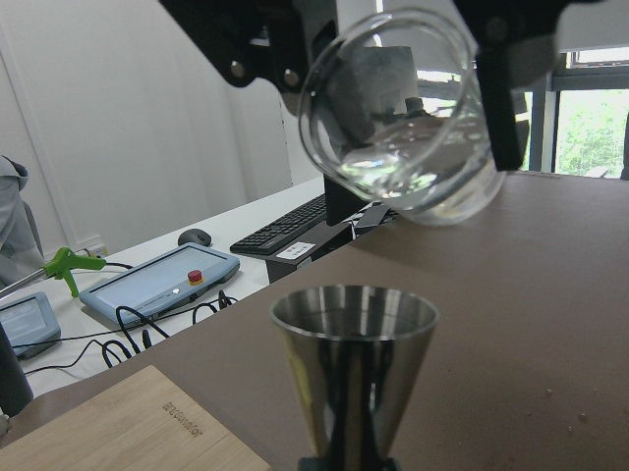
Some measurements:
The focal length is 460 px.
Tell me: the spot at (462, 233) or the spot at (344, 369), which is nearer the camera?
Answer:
the spot at (344, 369)
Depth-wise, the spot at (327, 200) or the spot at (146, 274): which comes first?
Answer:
the spot at (327, 200)
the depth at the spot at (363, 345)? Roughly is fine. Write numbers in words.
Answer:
four inches
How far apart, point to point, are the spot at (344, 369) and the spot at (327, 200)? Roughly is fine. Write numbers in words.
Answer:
thirty inches
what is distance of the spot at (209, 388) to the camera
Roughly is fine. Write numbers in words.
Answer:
twenty-one inches
